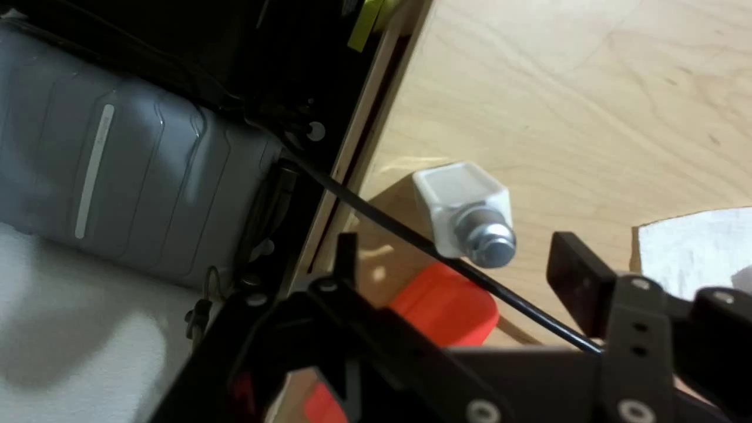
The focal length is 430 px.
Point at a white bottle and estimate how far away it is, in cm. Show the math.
Position in the image: (463, 197)
Edge pixels: (431, 225), (510, 208)
Size in pixels = √((510 − 431)² + (225 − 208)²) = 81 px
True size ≈ 3.0 cm
Distance from the camera = focal length × true size / size in pixels = 430 × 3.0 / 81 = 15.9 cm
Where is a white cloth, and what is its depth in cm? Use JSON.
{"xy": [695, 245], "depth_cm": 23.9}
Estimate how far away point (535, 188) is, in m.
0.22
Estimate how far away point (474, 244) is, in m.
0.15
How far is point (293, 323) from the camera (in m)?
0.11
